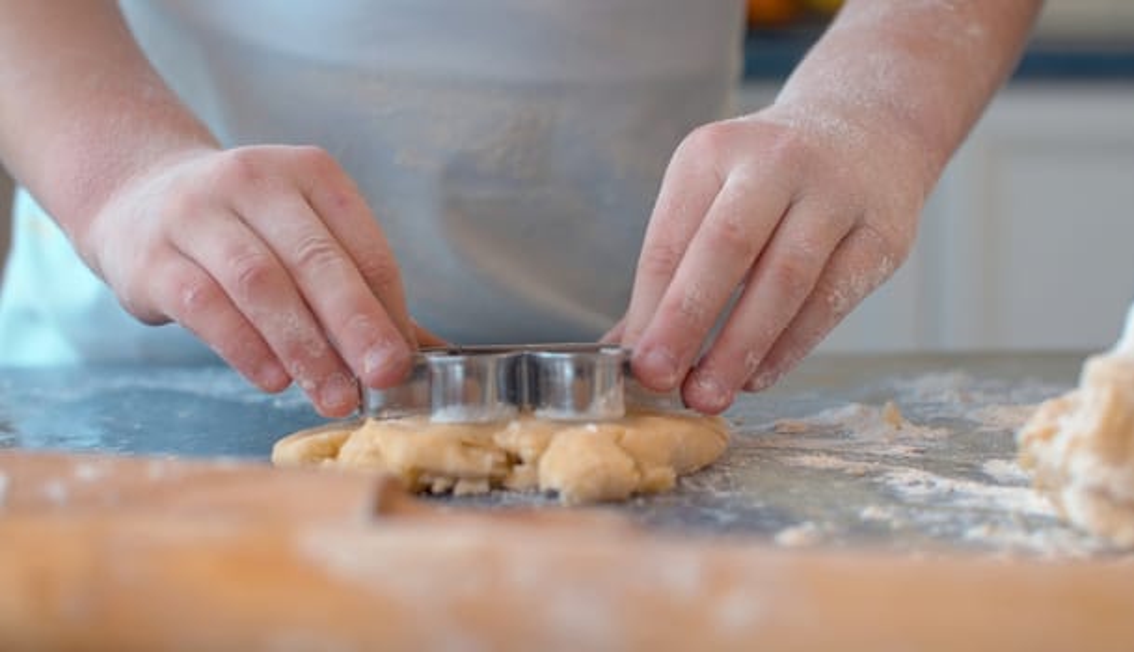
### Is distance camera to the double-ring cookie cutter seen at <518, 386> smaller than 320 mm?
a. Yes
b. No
b

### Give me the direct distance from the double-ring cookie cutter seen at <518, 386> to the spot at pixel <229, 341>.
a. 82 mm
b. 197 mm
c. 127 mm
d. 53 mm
a

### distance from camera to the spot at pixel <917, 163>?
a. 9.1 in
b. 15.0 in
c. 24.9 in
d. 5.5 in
c

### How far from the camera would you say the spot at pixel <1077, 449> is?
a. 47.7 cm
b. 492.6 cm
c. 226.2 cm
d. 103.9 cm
a

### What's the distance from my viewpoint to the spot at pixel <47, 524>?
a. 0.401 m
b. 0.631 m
a

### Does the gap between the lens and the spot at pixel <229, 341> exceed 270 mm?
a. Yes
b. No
a

